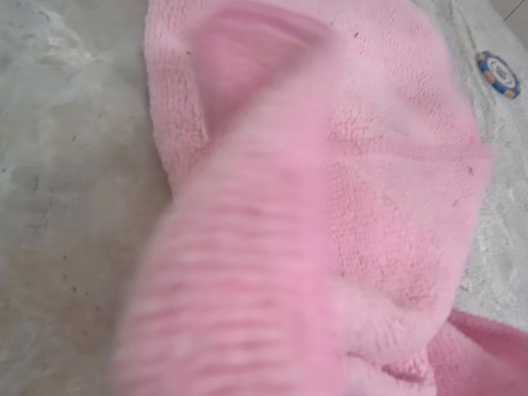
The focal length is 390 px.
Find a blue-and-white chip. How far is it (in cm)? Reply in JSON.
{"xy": [498, 73], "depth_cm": 29.4}
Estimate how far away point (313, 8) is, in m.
0.206
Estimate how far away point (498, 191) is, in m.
0.222
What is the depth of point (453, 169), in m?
0.201
